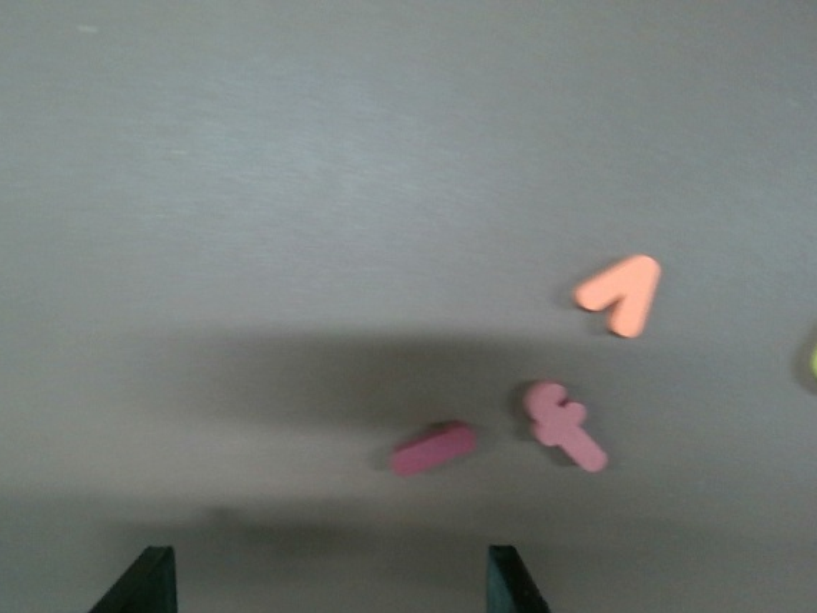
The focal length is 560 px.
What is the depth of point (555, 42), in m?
0.17
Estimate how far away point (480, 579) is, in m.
0.19
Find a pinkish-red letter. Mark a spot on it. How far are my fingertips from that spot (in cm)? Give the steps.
Where the fingertips would meet: at (331, 559), depth ~ 16.4 cm
Pinkish-red letter: at (563, 426), depth ~ 18.0 cm
Forward = object depth - fingertip depth = 18.0 - 16.4 = 1.6 cm
Right of the fingertips ~ 7.4 cm
Down from the fingertips ~ -3.8 cm
Total distance = sqrt(forward**2 + right**2 + down**2) = sqrt(1.6**2 + 7.4**2 + (-3.8)**2) = 8.5 cm
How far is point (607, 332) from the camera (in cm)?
18.0
